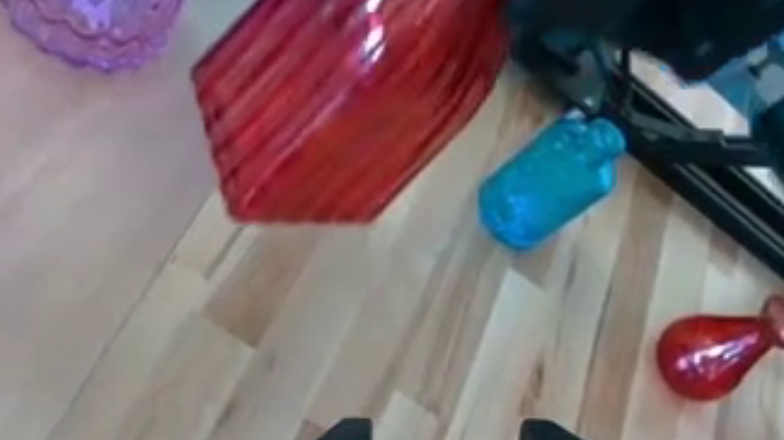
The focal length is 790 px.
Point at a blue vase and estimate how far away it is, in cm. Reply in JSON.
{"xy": [555, 180], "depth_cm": 53.9}
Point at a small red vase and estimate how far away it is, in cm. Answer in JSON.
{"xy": [710, 349], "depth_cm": 59.1}
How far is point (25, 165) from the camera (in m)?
0.274
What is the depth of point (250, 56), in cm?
20.3
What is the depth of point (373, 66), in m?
0.184
